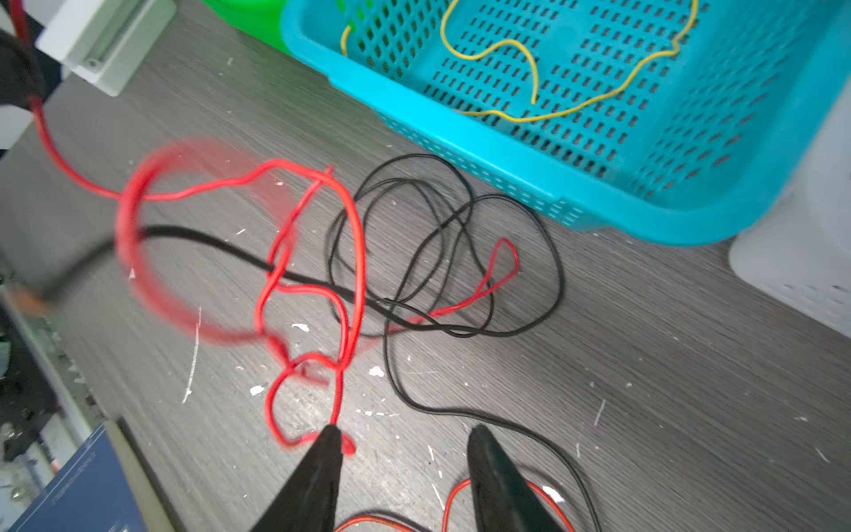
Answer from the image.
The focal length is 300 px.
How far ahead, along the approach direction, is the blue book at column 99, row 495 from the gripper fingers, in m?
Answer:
0.074 meters
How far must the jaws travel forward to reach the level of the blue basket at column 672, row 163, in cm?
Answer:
10.6 centimeters
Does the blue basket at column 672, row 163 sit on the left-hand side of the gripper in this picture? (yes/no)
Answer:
No
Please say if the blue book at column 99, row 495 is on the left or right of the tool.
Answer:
Left
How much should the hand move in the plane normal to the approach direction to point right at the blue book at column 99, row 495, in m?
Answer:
0.253 meters left / 0.173 meters down
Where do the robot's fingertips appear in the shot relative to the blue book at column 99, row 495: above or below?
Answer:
Above
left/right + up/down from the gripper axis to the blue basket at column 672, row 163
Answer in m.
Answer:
0.141 meters right / 0.063 meters up
